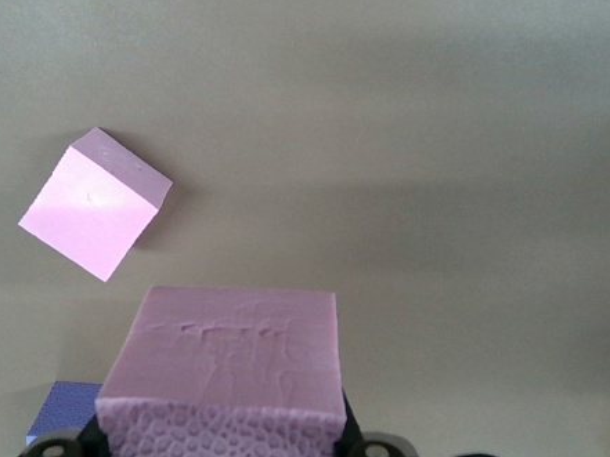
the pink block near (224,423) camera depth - 11.6 centimetres
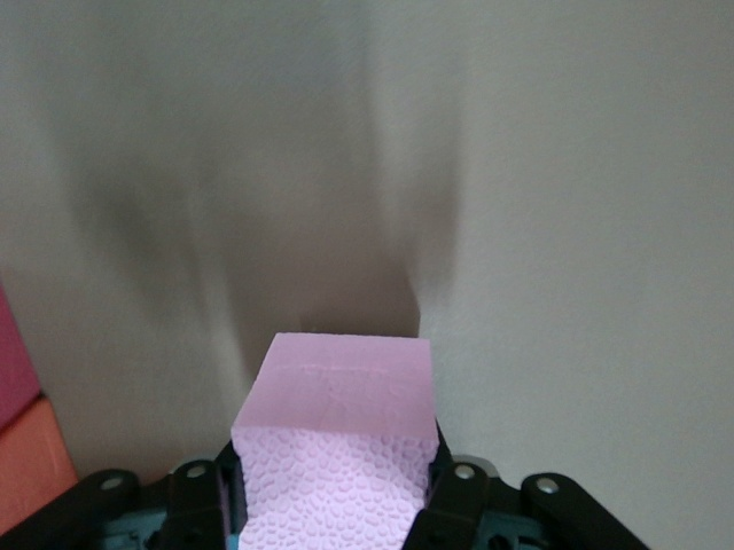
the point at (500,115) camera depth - 15.5 centimetres
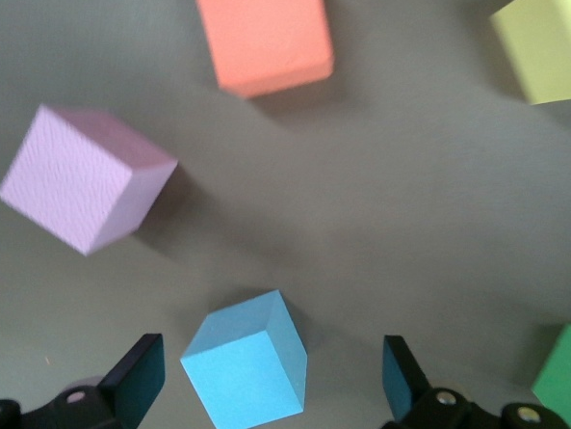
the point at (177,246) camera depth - 28.1 centimetres
